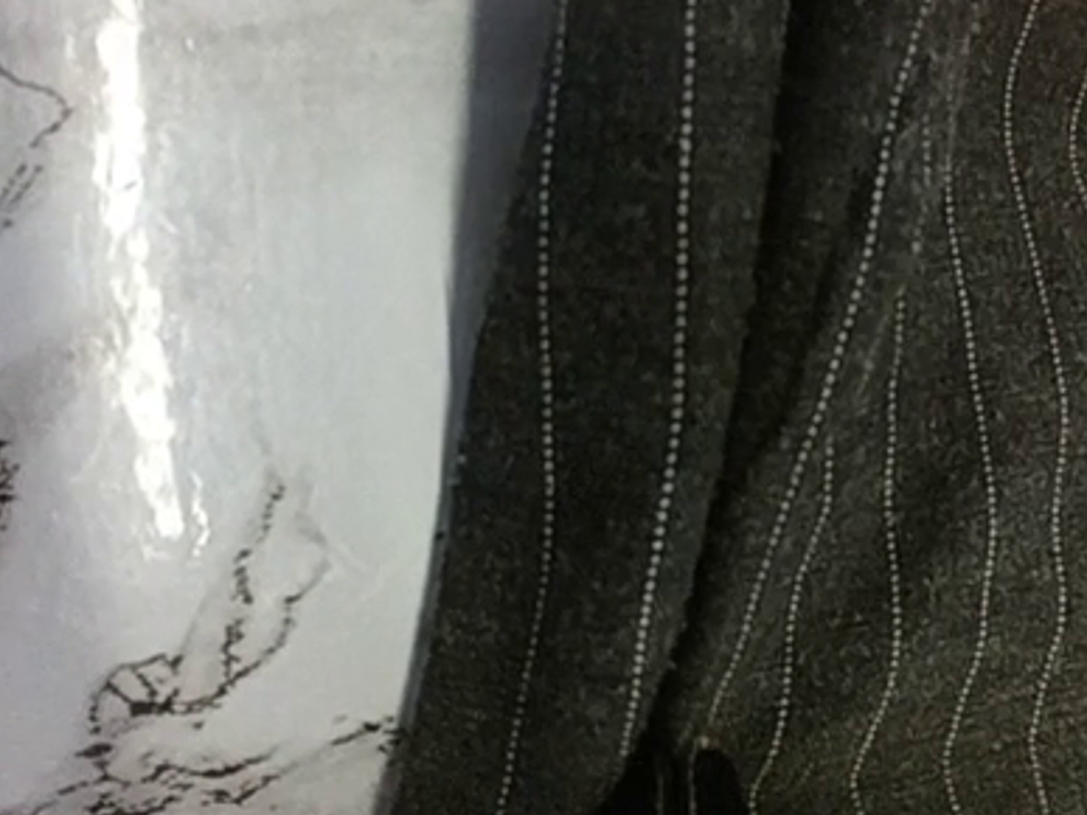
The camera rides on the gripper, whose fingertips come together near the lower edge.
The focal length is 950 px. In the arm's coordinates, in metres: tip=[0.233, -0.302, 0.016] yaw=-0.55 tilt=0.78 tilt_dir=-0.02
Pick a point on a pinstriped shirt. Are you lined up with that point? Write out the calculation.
Pinstriped shirt: pixel (942, 484)
Going straight down, the gripper lands at: (627, 761)
Gap right in the picture: about 0.033 m
Gap up in the picture: about 0.031 m
Picture right, in the arm's axes = (cos(yaw), sin(yaw)) = (cos(-0.55), sin(-0.55)) = (0.853, -0.523)
Picture up, in the arm's axes = (-sin(yaw), cos(yaw)) = (0.523, 0.853)
Move = gap right * picture right + gap up * picture up = 0.033 * (0.853, -0.523) + 0.031 * (0.523, 0.853) = (0.044, 0.009) m
New position = tip + move = (0.233, -0.302) + (0.044, 0.009) = (0.277, -0.293) m
Distance to move = sqrt(0.044^2 + 0.009^2) = 0.045 m
Lined up (within 0.02 m)? 0.045 >= 0.02, so no
